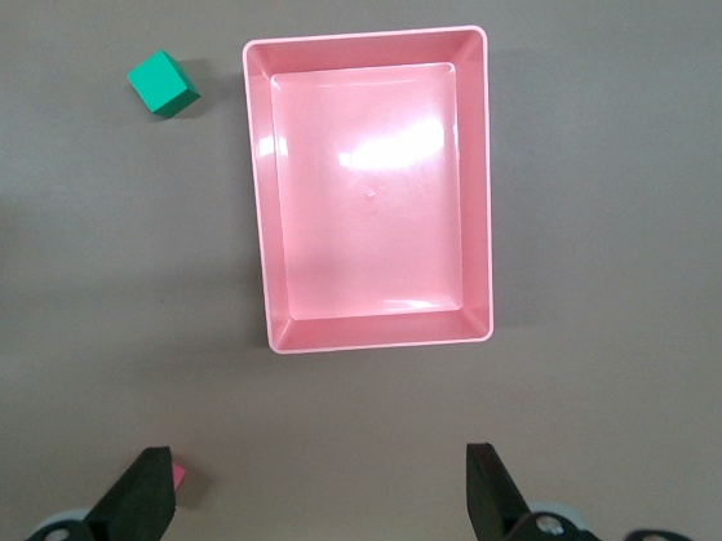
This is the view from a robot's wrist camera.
Q1. How far is the green cube at column 162, row 84 from me, looking through this camera (millimeters)? No need to be exact.
A1. 538 mm

Q2. What depth would a depth sensor at the camera report for the spot at column 632, row 235 (millimeters)? No need to be exact.
A2. 621 mm

Q3. The spot at column 178, row 315 — depth (millimeters)? No need to be exact.
A3. 632 mm

Q4. the depth at the pink bin at column 261, row 187 (millimeters)? No need to be exact.
A4. 522 mm

Q5. Estimate how far from the lens the spot at column 549, row 400 is. (in millimeters) No need to be exact.
A5. 656 mm

Q6. Please report the distance between the lens and the spot at column 113, row 89. (in millimeters) No need to be exact.
A6. 585 mm

